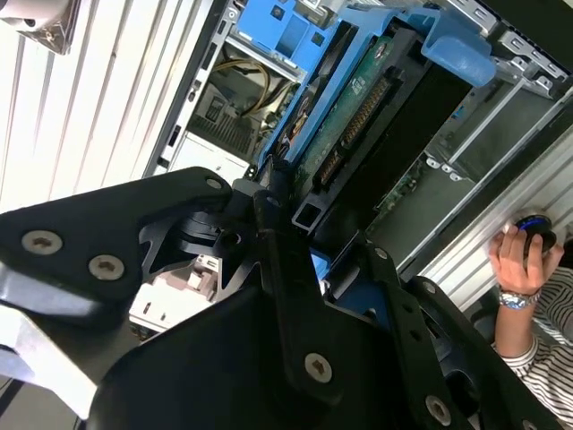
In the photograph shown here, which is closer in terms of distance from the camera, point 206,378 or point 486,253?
point 206,378

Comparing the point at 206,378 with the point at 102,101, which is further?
the point at 102,101

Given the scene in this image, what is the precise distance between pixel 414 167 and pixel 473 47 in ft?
1.55

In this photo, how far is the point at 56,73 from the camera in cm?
51.4

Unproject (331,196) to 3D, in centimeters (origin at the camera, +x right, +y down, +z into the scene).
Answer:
(1.7, -0.6, 12.7)

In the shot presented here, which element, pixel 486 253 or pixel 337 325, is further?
pixel 486 253

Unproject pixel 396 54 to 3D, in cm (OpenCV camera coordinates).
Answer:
(3.4, -4.9, 10.8)

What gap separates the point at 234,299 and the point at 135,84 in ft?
1.74

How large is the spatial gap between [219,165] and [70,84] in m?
0.30

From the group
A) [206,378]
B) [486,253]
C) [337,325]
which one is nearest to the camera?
[206,378]

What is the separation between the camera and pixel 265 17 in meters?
0.32

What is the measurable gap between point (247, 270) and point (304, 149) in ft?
0.25

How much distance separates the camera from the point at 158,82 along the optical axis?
517 millimetres

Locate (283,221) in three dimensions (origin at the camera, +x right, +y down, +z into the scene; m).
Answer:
(0.000, 0.003, 0.108)

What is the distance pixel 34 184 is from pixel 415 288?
0.69 m

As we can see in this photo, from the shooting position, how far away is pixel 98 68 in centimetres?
50.9

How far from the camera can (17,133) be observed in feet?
1.85

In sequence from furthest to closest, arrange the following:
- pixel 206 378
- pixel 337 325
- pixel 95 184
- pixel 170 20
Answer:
pixel 95 184 > pixel 170 20 > pixel 337 325 > pixel 206 378

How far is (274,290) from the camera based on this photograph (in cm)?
7.8

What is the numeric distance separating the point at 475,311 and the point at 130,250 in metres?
0.90

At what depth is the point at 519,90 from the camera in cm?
43.5

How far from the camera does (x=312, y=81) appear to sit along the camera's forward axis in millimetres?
198

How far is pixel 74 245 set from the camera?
68 mm
